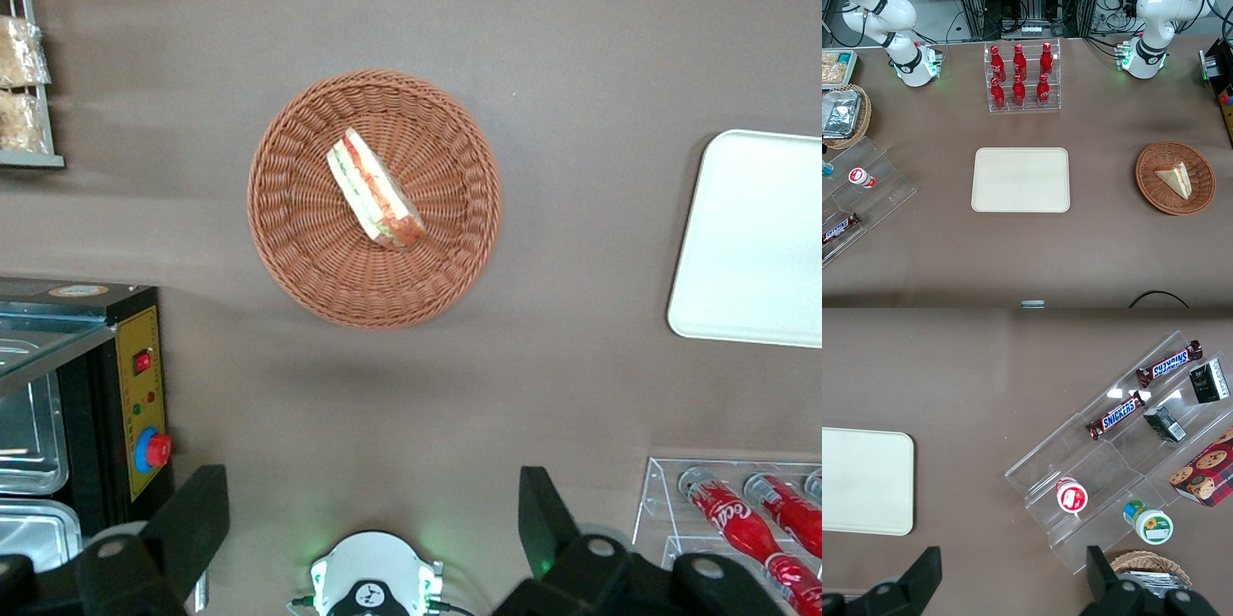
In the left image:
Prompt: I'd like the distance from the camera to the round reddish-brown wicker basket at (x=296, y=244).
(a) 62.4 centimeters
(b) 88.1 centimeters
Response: a

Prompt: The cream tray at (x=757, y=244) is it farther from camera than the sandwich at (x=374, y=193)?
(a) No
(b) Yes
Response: b

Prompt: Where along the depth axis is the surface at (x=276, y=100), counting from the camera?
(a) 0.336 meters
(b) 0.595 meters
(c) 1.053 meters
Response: b

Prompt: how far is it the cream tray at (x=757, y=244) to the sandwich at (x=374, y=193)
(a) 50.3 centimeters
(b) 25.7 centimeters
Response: a

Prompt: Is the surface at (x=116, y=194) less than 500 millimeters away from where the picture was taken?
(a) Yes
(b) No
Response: b

